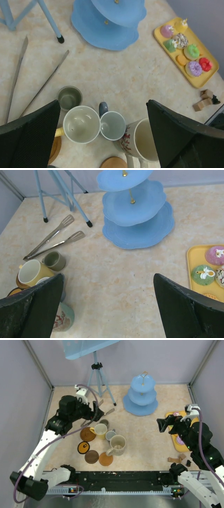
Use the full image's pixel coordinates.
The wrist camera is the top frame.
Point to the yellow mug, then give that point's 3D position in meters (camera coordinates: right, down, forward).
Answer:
[81,124], at (-0.080, 0.105, 0.389)

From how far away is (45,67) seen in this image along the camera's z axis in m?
0.433

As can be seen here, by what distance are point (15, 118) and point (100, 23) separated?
1.364 ft

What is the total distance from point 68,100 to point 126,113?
7.23 inches

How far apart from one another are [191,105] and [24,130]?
2.054 feet

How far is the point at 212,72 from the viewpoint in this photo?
2.283 ft

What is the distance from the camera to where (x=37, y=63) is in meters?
0.427

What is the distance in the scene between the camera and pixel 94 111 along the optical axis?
33.7 cm

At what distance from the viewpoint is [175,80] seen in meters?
0.606

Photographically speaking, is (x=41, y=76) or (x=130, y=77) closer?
(x=41, y=76)

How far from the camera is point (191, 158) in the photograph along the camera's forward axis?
0.077 m

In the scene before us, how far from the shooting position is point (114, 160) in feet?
1.367

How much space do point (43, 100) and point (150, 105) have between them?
13.47 inches

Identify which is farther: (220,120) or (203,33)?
(203,33)

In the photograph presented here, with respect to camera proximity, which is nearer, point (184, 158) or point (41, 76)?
point (184, 158)

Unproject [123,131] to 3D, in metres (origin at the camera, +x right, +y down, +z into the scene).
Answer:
(0.027, 0.113, 0.361)

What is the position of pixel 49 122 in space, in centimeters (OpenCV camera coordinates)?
(-4.9, 3.0, 11.6)

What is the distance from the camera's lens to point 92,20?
21.54 inches
